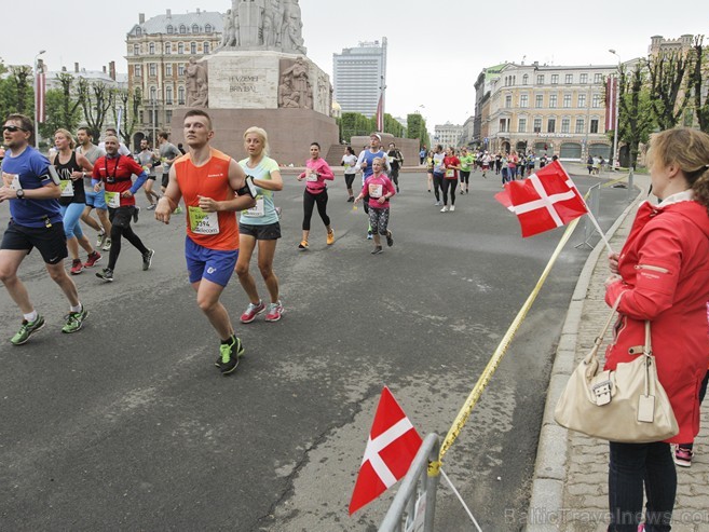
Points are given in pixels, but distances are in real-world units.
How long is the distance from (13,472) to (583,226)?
1378 cm

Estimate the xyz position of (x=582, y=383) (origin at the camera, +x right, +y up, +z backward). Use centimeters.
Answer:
(92, -47, -246)

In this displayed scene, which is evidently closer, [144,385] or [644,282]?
[644,282]

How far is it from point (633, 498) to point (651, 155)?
4.79 feet

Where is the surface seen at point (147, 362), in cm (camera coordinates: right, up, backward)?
(-183, -85, -533)

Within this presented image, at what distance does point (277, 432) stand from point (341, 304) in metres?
3.36

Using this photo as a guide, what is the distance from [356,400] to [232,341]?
127cm

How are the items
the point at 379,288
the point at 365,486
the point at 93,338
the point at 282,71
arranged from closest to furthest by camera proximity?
the point at 365,486, the point at 93,338, the point at 379,288, the point at 282,71

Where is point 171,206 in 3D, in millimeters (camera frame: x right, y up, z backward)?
(-1539, 498, -5062)

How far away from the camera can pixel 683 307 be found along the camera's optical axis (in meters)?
2.45

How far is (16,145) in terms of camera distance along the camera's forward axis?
579 centimetres

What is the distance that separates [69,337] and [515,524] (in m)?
4.62

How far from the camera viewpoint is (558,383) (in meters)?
4.92

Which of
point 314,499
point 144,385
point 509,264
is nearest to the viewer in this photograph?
point 314,499

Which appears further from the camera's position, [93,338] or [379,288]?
[379,288]

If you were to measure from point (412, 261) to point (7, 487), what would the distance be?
24.3ft

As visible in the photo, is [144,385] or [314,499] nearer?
[314,499]

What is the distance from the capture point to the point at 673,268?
233cm

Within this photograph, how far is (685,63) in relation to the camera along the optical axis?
45903 mm

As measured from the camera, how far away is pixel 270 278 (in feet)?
21.9

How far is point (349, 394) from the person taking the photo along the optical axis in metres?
4.79

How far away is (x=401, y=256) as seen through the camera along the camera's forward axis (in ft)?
34.5

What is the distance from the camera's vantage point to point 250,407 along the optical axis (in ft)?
14.7
